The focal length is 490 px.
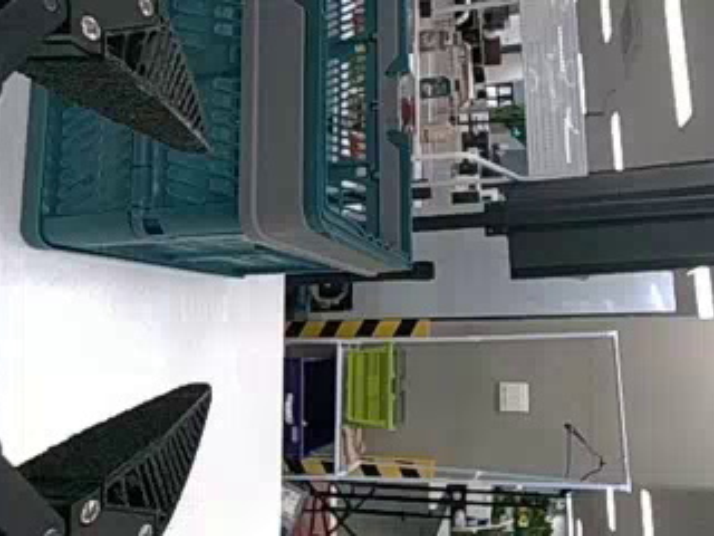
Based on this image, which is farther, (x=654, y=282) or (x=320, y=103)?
(x=654, y=282)

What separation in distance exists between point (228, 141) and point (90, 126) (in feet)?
0.402

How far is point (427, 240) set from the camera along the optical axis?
7.597ft

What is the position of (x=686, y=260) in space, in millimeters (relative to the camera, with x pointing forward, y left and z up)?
(1405, -1017, 24)

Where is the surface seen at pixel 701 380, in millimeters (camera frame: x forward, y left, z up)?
(1853, -1409, -463)

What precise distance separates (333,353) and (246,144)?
6.554 ft

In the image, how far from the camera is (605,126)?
229.50 inches

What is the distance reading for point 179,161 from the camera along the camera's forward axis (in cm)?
37.1

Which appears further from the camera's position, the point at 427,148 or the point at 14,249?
the point at 427,148

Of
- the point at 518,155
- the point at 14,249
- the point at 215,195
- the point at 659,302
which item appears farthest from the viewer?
the point at 518,155

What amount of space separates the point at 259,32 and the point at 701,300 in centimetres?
344.7

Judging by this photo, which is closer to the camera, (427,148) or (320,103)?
(320,103)

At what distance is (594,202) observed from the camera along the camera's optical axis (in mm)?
1399

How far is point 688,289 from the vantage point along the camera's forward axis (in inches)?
112.12

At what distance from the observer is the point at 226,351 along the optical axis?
648mm

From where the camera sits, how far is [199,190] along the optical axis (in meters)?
0.362

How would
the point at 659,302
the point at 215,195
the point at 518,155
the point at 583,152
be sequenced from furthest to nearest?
the point at 518,155, the point at 659,302, the point at 583,152, the point at 215,195

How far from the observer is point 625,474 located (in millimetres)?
1725

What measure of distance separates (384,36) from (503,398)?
1.812m

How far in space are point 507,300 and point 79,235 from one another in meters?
2.018

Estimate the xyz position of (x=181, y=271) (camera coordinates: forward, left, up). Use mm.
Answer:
(570, 198, -4)

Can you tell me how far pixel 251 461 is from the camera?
689mm

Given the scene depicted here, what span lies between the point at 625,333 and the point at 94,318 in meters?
2.061
